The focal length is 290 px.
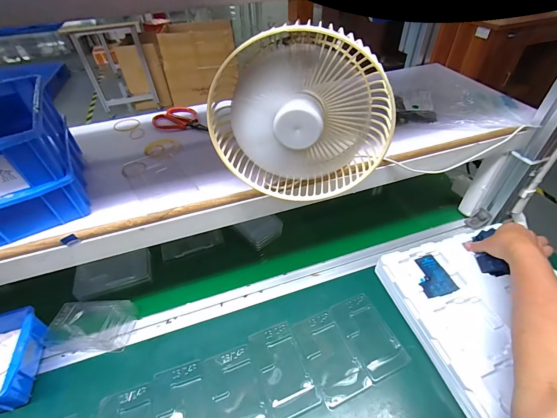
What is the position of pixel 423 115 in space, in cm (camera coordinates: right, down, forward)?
(26.0, -16.7, 51.7)

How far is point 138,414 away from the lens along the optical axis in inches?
15.98

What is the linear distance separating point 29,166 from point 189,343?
0.337 metres

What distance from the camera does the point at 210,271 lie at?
63.1cm

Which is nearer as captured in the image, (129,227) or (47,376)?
(129,227)

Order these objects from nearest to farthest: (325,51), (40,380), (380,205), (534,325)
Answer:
1. (325,51)
2. (534,325)
3. (40,380)
4. (380,205)

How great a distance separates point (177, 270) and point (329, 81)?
476 millimetres

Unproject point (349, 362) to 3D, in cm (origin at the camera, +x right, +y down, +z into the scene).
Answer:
(11.0, 23.8, 45.0)

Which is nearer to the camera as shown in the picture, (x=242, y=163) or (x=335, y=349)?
(x=242, y=163)

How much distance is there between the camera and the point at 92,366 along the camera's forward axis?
0.453 meters

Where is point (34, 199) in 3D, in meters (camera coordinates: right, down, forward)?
(-0.275, -0.010, 0.326)

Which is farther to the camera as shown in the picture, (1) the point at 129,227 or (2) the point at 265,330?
(2) the point at 265,330

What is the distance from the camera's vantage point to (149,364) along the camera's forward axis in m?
0.450

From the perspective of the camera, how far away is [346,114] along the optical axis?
1.146 feet

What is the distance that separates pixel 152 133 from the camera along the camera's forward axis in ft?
1.750

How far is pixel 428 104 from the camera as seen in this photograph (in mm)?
532

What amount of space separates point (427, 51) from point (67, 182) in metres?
0.792

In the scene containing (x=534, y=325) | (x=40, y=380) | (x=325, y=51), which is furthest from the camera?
(x=40, y=380)

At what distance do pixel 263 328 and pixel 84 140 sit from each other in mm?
466

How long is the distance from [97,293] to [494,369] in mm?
653

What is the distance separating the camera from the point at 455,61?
2.210 m

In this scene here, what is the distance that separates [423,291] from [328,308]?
164 mm

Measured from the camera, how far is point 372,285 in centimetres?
54.1
